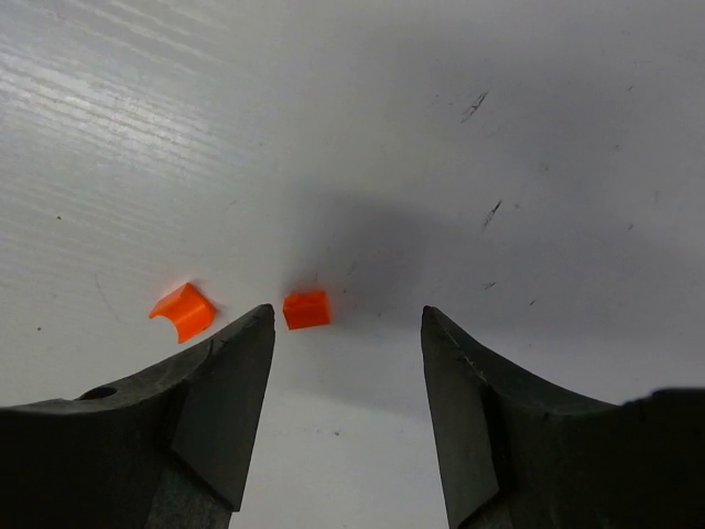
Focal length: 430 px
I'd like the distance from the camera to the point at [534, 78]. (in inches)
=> 4.9 inches
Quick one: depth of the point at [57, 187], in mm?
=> 136 millimeters
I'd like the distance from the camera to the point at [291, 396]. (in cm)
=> 18.6 centimeters
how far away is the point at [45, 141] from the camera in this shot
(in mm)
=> 128 millimeters
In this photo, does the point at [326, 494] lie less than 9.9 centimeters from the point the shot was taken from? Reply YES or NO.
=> NO
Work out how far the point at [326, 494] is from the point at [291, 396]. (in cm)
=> 7.4 centimeters
